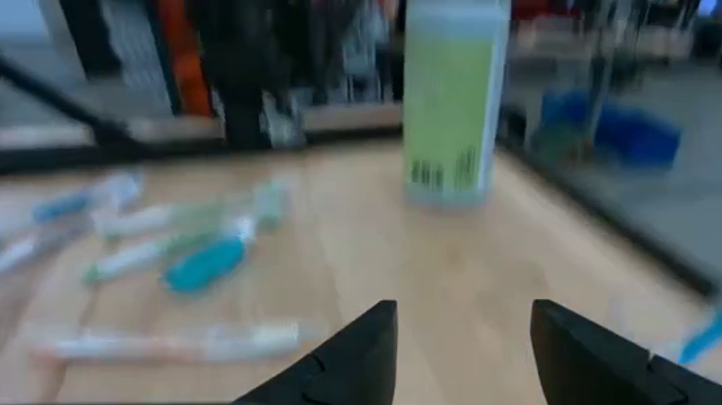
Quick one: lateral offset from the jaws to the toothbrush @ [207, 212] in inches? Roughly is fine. Left: 10 inches
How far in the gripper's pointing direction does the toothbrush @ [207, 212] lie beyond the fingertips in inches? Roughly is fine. 14 inches
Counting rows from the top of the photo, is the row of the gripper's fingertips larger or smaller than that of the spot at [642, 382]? Smaller
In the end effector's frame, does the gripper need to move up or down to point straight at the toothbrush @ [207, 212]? Down
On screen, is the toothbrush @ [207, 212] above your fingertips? Yes
